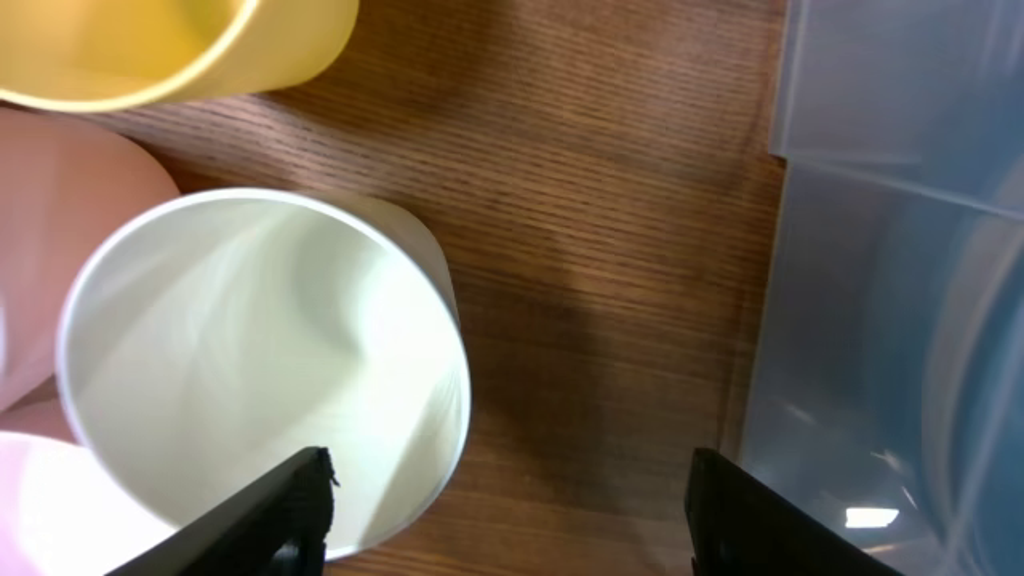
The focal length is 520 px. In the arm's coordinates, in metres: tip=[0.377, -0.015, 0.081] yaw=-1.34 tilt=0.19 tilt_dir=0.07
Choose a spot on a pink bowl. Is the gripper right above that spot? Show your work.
Pink bowl: pixel (84, 181)
Going straight down, the gripper lands at: (503, 315)
Error right in the picture ≈ -0.105 m
Error up in the picture ≈ 0.048 m
Picture right, in the arm's axes = (cos(yaw), sin(yaw)) = (cos(-1.34), sin(-1.34)) = (0.229, -0.973)
Picture up, in the arm's axes = (-sin(yaw), cos(yaw)) = (0.973, 0.229)
Move = error right × picture right + error up × picture up = -0.105 × (0.229, -0.973) + 0.048 × (0.973, 0.229) = (0.023, 0.113) m
Goal = tip + move = (0.377, -0.015) + (0.023, 0.113) = (0.400, 0.098) m
Length of the move = √(0.023² + 0.113²) = 0.115 m
Lined up (within 0.02 m)? 0.115 ≥ 0.02, so no
